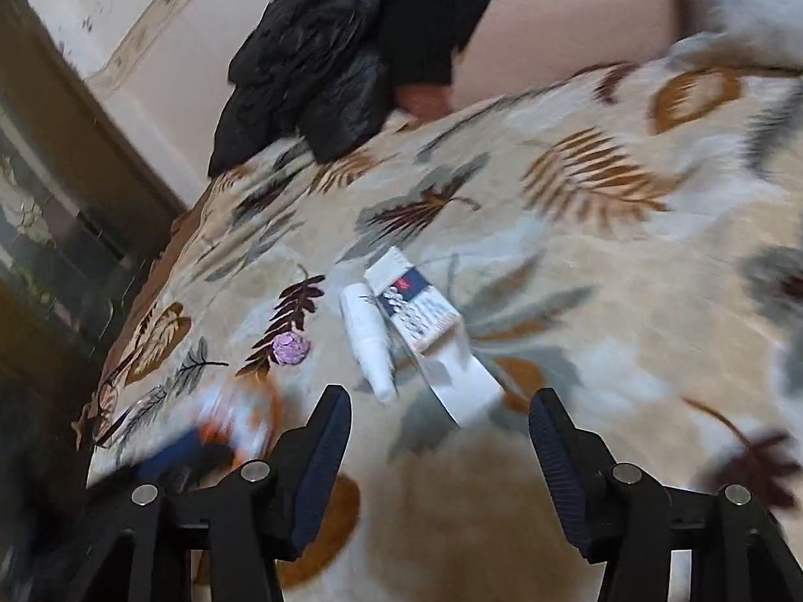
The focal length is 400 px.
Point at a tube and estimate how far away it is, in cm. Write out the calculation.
Pixel: (369, 343)
Edges: (350, 346), (388, 335)
Size in the image = √((388 − 350)² + (346 − 335)²) = 40 px
Physical size ≈ 2.8 cm
Depth = focal length × physical size / size in the image = 400 × 2.8 / 40 = 28.0 cm
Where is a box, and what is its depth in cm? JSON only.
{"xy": [414, 308], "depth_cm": 24.8}
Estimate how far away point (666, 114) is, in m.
0.32
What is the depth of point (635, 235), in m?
0.25
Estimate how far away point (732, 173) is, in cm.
22.1
